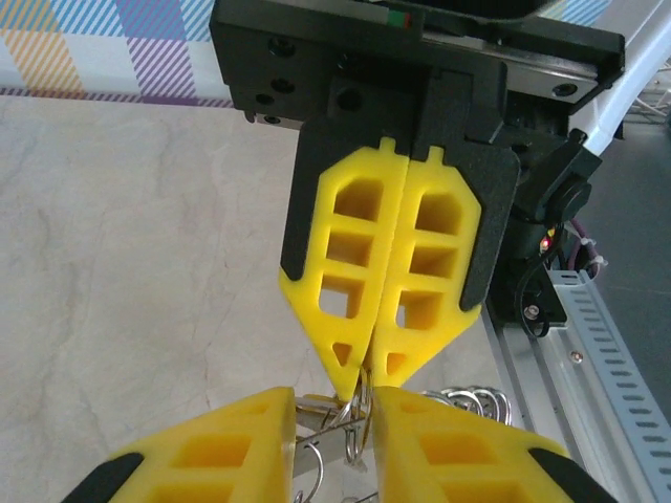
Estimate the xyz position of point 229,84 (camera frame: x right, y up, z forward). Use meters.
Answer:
(-0.027, 0.046, 0.111)

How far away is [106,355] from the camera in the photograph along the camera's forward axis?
0.336 meters

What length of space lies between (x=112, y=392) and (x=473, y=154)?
0.326 m

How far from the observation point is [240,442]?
0.071 m

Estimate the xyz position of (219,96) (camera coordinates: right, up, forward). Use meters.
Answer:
(-0.175, 0.249, 0.653)

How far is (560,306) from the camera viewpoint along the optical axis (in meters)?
0.387

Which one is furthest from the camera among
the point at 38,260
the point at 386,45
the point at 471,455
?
the point at 38,260

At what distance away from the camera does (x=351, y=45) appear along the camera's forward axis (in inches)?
3.61

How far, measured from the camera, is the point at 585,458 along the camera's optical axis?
0.305 meters

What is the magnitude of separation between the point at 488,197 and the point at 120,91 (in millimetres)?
706

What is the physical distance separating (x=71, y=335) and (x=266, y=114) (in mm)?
317

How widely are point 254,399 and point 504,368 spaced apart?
0.323 meters

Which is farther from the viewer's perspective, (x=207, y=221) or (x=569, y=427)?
(x=207, y=221)

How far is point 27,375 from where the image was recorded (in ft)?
1.052

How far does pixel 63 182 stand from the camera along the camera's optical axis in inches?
18.75

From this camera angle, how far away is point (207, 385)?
325 millimetres

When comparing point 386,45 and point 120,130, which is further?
point 120,130

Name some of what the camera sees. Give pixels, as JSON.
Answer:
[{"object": "keyring", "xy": [356, 416]}]
